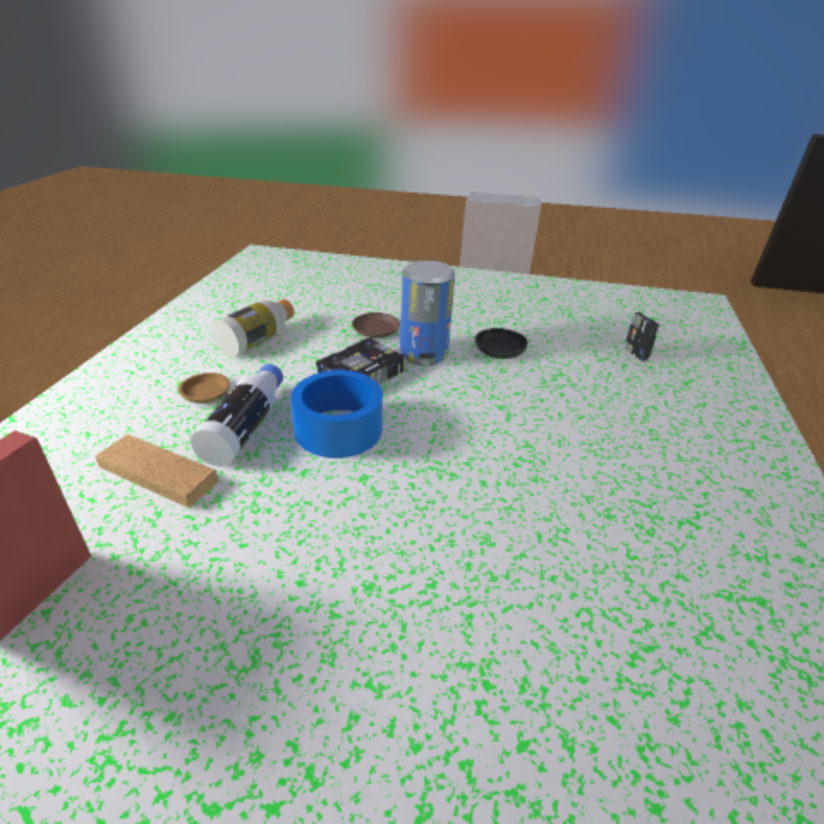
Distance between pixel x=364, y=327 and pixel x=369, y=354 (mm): 119 millimeters
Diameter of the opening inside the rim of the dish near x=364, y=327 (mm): 68 millimeters
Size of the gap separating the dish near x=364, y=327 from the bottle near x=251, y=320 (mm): 85 millimeters
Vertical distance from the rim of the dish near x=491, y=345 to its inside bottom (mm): 11 millimeters
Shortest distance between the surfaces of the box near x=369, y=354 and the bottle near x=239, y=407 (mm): 50 millimeters
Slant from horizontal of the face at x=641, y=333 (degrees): 89 degrees
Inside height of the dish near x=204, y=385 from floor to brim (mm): 9 millimeters
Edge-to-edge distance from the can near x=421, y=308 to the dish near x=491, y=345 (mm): 39 millimeters
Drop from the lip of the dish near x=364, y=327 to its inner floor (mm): 9 millimeters
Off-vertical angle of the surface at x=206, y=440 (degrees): 1 degree
